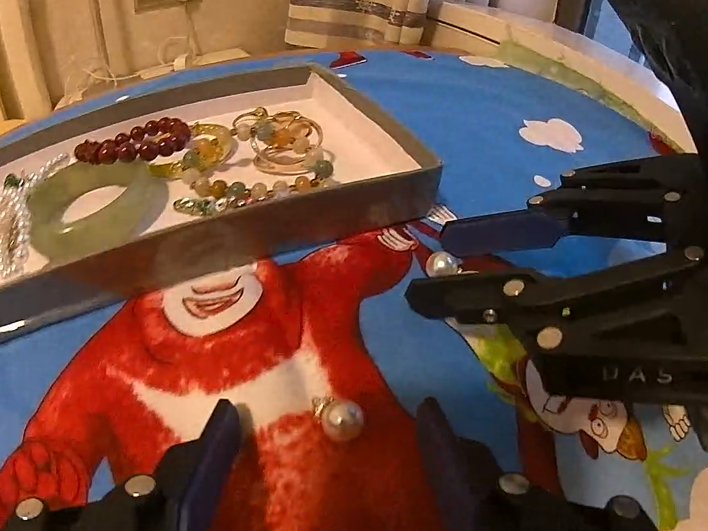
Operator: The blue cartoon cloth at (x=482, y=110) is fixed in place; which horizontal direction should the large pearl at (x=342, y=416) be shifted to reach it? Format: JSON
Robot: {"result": "right"}
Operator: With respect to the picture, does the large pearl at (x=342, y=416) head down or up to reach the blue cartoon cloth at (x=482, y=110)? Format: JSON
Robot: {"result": "up"}
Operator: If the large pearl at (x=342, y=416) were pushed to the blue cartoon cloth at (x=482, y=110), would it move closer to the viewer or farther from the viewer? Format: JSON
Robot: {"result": "farther"}
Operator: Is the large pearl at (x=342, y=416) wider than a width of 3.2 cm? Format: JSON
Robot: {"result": false}
